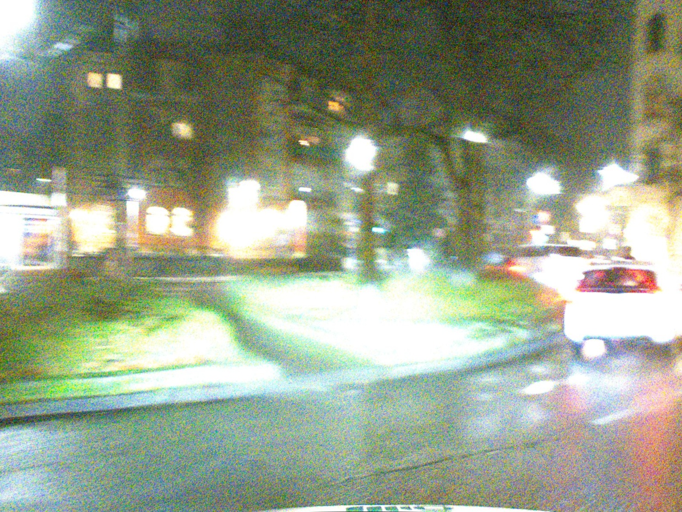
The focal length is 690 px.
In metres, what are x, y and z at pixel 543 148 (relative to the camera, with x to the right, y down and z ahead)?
(5.94, -3.01, 19.98)

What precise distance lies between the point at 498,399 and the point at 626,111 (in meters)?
36.1

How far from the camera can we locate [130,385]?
702 cm

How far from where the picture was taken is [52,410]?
6.51 meters

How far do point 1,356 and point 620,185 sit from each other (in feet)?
125

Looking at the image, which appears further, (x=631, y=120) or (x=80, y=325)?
(x=631, y=120)

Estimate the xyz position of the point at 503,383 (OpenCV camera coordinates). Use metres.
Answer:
(1.96, 1.47, 8.26)

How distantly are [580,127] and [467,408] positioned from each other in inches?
562

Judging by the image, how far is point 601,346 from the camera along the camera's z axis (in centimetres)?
1073

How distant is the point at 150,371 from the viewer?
736 centimetres

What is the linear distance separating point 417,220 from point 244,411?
6142 cm

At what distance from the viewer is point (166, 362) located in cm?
760

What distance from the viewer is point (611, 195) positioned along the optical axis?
3960cm

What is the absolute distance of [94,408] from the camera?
6.76 m

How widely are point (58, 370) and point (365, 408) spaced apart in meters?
3.13

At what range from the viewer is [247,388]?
296 inches

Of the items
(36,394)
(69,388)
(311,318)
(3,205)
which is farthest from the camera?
(3,205)

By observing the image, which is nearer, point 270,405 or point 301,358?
point 270,405

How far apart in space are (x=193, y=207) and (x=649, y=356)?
53440 mm

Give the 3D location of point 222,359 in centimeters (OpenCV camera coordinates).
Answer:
(-137, 113, 799)

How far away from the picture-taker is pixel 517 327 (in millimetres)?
12041

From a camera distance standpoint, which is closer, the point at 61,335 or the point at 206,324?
the point at 61,335

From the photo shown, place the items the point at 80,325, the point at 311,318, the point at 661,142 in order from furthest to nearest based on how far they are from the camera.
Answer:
the point at 661,142, the point at 311,318, the point at 80,325
